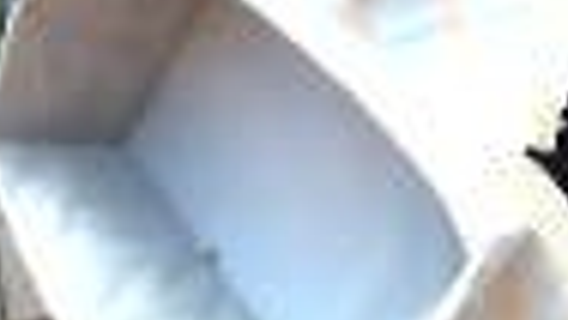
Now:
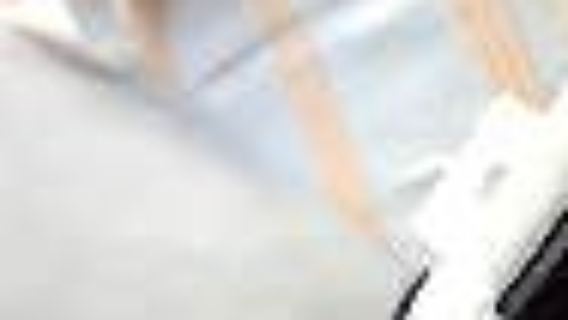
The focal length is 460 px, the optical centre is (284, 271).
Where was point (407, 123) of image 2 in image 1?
[521, 90]
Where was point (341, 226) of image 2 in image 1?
[473, 139]
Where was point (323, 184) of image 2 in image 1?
[464, 115]
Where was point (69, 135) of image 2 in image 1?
[356, 43]
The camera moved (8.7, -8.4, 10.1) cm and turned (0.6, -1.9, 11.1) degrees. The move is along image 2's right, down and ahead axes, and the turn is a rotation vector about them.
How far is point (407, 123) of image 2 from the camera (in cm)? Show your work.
Same point in image 1: (521, 90)
Lens distortion: too large to triangulate
Depth ≈ 14.3 cm
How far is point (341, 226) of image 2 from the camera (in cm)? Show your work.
Same point in image 1: (473, 139)
Lens distortion: too large to triangulate
Depth ≈ 16.2 cm
